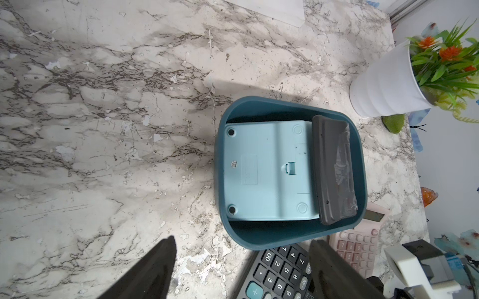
Tell me the sideways offset of the blue storage box at (283, 234) relative to the end effector. [millimeters] No need to be exact. Digits only. Count right as positive. Answer: 53
need to line the fingers up with the black calculator, which way, left or right? Answer: right
What's the remaining forward stroke to the black calculator (millimeters)? No need to be exact. Digits only. Answer: 75
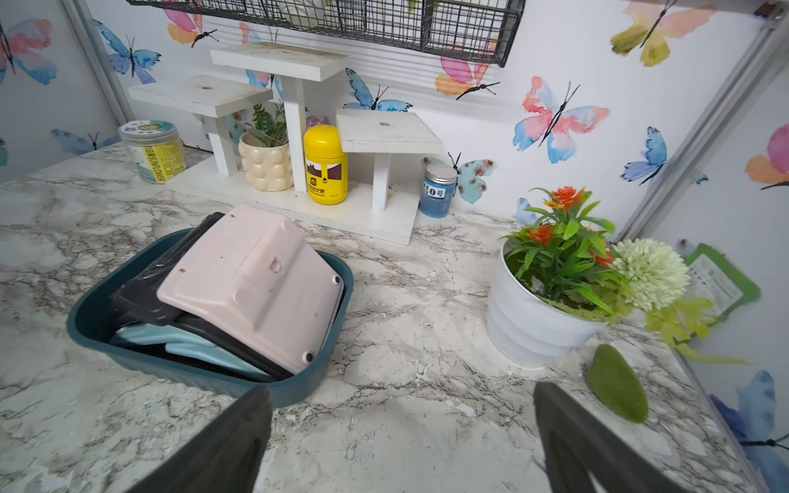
Tell me the sideways offset of the green stone relative to the end effector. [millimeters] No need to be exact. Digits only. Count right as positive. Answer: 244
need to line the fingers up with the blue storage box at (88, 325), which way, left or right? Answer: left
What's the remaining forward stroke to the blue storage box (millimeters)? No need to be exact. Digits only. Answer: 134
